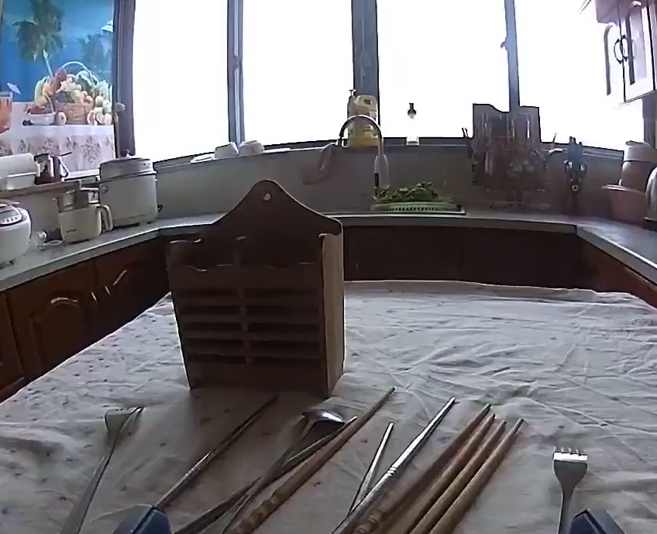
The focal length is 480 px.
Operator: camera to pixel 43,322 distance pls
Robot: Close to 115.2 centimetres.
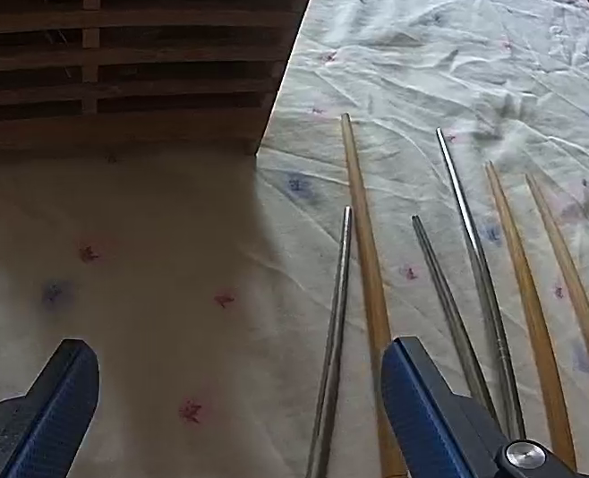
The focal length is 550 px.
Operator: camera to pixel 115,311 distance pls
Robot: Close to 17.6 centimetres.
